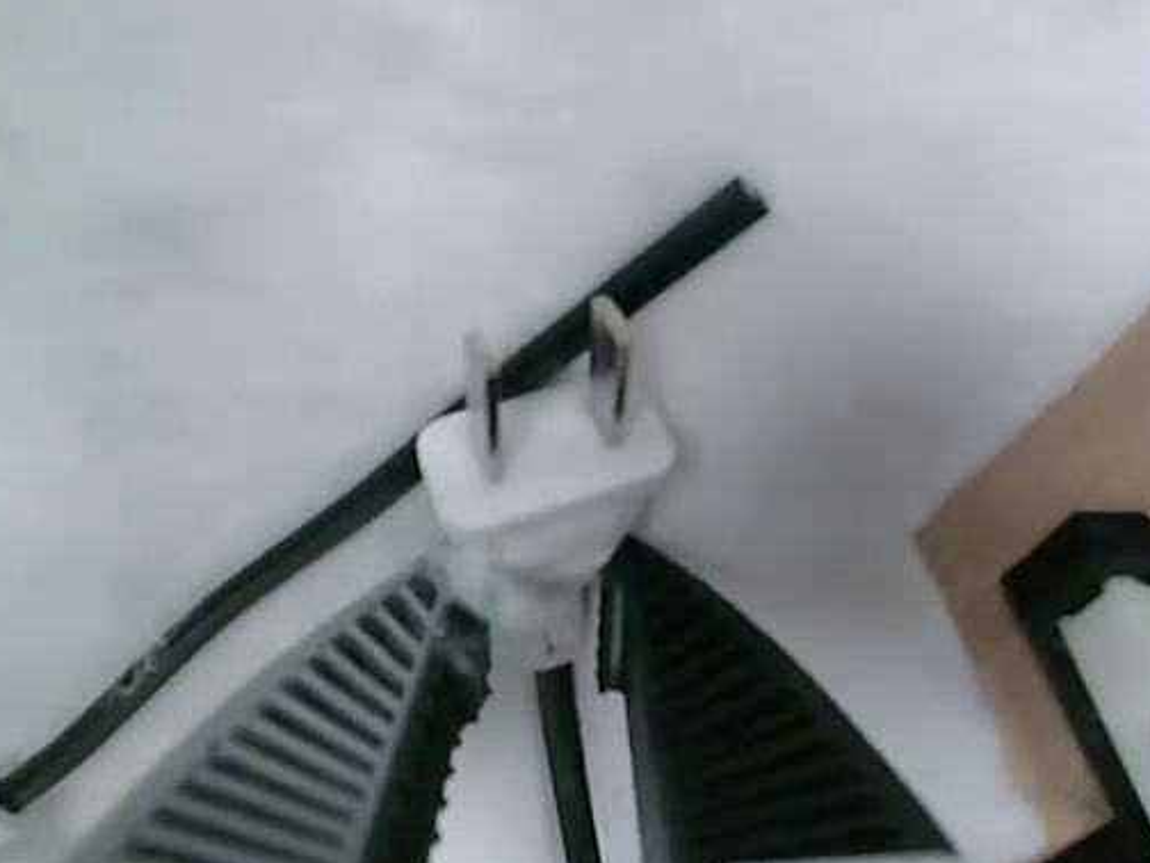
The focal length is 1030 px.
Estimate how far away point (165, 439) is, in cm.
12.1
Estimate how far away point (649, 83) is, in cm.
9.2
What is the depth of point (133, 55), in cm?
9.2
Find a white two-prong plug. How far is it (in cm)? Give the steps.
Position in the image: (539, 478)
Opposite edges: (440, 524), (674, 451)
Apparent size = sqrt((674 - 440)^2 + (524 - 451)^2) = 245 px
True size: about 2.6 cm
Depth = focal length * true size / apparent size = 1030 * 2.6 / 245 = 10.9 cm
